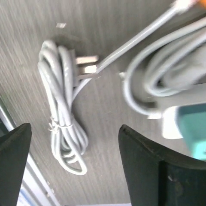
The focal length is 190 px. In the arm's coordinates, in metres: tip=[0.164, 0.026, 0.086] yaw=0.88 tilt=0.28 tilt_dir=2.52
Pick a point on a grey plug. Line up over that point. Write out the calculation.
Grey plug: at (73, 68)
Going straight down, the gripper lands at: (74, 93)
Gap right in the image ≈ -0.002 m
Gap up in the image ≈ 0.024 m
Image right, in the arm's axes = (cos(yaw), sin(yaw)) = (cos(0.88), sin(0.88)) = (0.637, 0.771)
Image up, in the arm's axes = (-sin(yaw), cos(yaw)) = (-0.771, 0.637)
Move = gap right × image right + gap up × image up = -0.002 × (0.637, 0.771) + 0.024 × (-0.771, 0.637) = (-0.020, 0.014) m
Goal = tip + move = (0.164, 0.026) + (-0.020, 0.014) = (0.144, 0.040) m
Distance to move = √((-0.020)² + 0.014²) = 0.024 m
Lined up before moving (within 0.02 m)? 0.024 ≥ 0.02, so no
